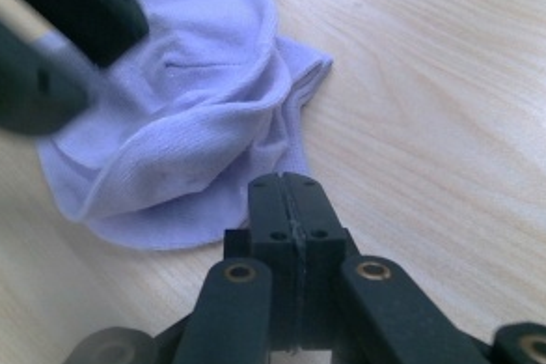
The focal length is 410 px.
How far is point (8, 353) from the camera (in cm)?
11.1
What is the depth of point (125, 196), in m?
0.091
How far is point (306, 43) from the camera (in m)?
0.166
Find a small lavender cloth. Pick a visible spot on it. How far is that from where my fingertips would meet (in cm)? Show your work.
Where the fingertips would meet: pixel (277, 206), depth ≈ 11.2 cm
Small lavender cloth: pixel (187, 129), depth ≈ 8.6 cm
Ahead = object depth - fingertip depth = 8.6 - 11.2 = -2.6 cm
Right of the fingertips ≈ -2.1 cm
Down from the fingertips ≈ -1.8 cm
Distance = √(ahead² + right² + down²) = √((-2.6)² + (-2.1)² + (-1.8)²) = 3.8 cm
